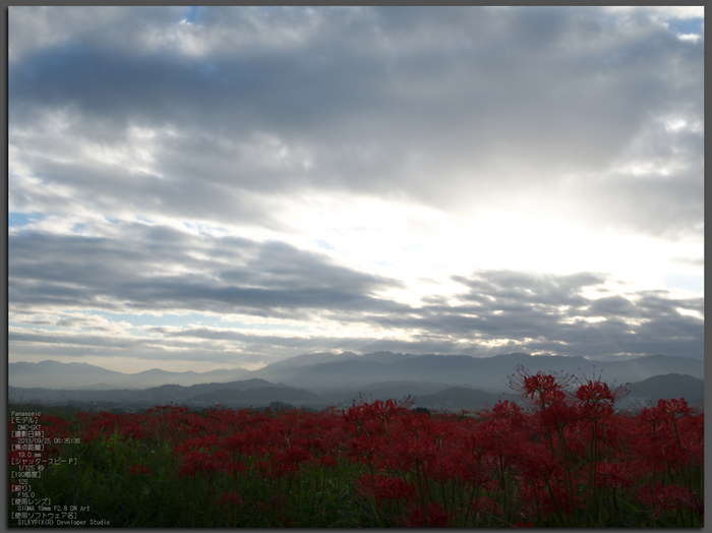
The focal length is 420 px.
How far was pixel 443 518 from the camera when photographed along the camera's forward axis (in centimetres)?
359

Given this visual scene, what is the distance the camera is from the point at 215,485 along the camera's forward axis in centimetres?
564

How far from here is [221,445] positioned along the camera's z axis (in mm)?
5047

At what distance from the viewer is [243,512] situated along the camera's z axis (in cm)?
512

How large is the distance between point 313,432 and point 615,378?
14.2ft

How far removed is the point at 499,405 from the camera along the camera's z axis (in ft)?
12.7

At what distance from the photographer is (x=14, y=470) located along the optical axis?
209 inches

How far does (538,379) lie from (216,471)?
3538 millimetres

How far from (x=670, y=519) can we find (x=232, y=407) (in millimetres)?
9696

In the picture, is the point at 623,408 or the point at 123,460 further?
the point at 123,460

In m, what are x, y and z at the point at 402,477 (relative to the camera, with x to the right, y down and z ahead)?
(0.47, 2.14, 4.26)

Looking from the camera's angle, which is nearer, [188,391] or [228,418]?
[228,418]

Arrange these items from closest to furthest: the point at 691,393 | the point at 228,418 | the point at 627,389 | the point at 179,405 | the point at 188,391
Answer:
1. the point at 627,389
2. the point at 691,393
3. the point at 228,418
4. the point at 179,405
5. the point at 188,391

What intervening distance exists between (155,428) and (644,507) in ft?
27.1

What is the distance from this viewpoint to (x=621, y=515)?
4.40 metres

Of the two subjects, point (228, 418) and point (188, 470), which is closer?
point (188, 470)

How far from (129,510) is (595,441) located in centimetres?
527

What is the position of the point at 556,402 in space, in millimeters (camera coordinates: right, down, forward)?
(1659, 1121, 3471)

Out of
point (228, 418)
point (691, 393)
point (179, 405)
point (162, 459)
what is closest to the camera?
point (691, 393)

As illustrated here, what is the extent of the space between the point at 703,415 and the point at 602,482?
236 centimetres

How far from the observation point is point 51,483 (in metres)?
5.41

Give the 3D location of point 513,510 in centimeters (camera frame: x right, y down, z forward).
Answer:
(149, 231, 398)

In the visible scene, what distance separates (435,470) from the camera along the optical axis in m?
3.66
